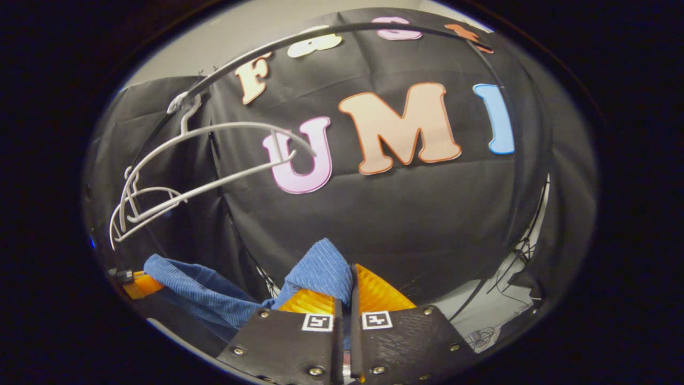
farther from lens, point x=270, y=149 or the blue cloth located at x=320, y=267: Point x=270, y=149
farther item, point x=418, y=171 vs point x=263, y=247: Point x=263, y=247
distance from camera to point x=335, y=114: 51 centimeters
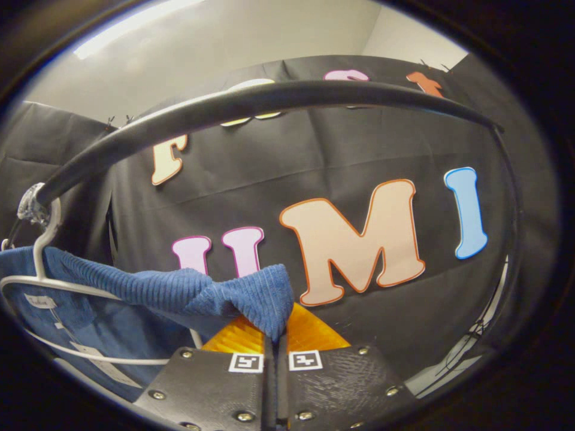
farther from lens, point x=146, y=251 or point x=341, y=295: Point x=146, y=251
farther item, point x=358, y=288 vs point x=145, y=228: Point x=145, y=228
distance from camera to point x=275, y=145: 49 centimeters
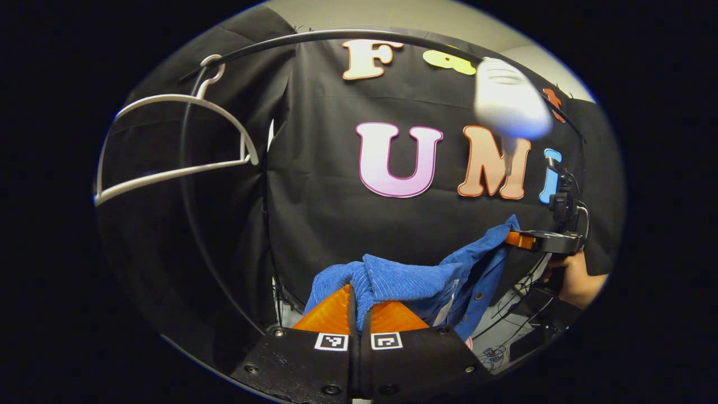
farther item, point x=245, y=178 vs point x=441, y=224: Point x=441, y=224
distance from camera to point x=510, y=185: 50 centimeters
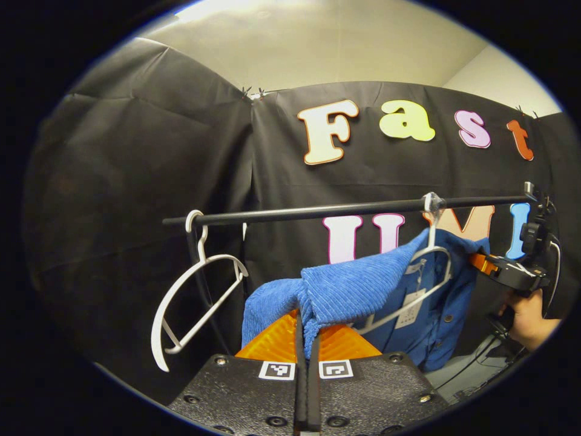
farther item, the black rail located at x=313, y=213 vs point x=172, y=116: Point x=172, y=116
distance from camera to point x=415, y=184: 59 centimeters
